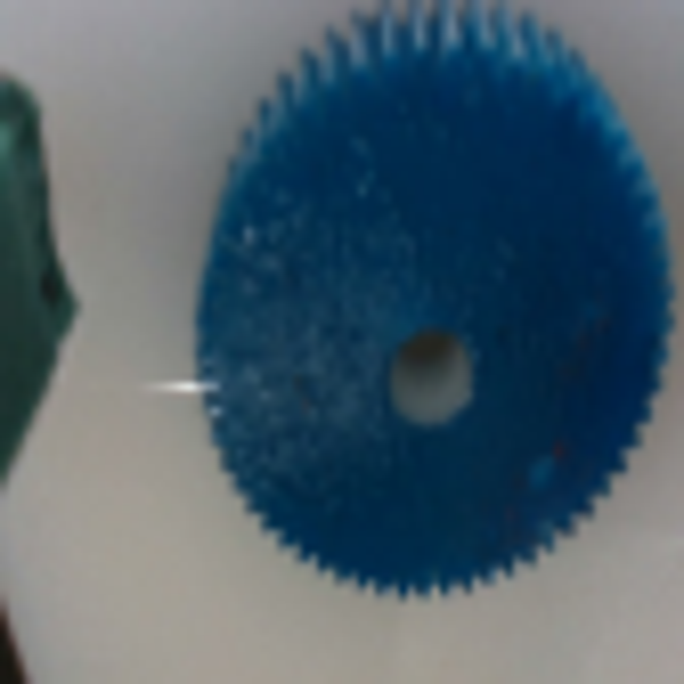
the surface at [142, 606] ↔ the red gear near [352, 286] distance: Not visible.
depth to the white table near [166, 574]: 35.0 centimetres.
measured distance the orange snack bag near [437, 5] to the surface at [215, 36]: No orange snack bag in this image.
